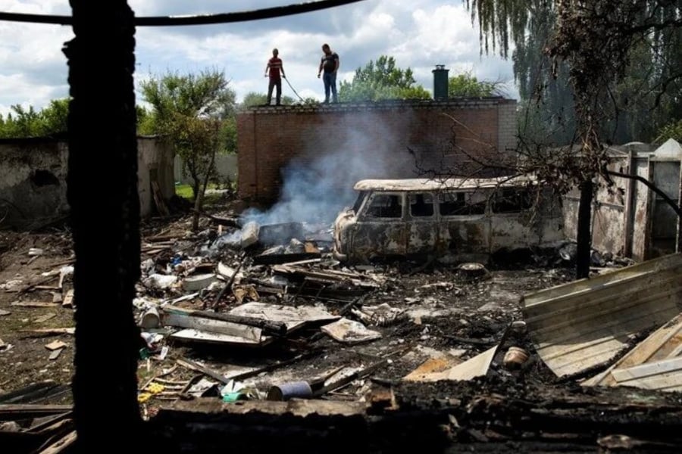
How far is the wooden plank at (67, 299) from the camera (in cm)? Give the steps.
Edge pixels: (70, 289), (68, 307)
Actual span ≈ 36.6 cm
Span in pixels = √((70 - 68)² + (307 - 289)²) = 18 px
Focal length ≈ 540 px
Distance = focal length · actual span / span in pixels = 540 · 36.6 / 18 = 1098.0 cm
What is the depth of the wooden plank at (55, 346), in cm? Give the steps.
Edge pixels: (45, 347), (65, 342)
Actual span ≈ 32.4 cm
Span in pixels = √((65 - 45)² + (347 - 342)²) = 21 px
Distance = focal length · actual span / span in pixels = 540 · 32.4 / 21 = 833.1 cm
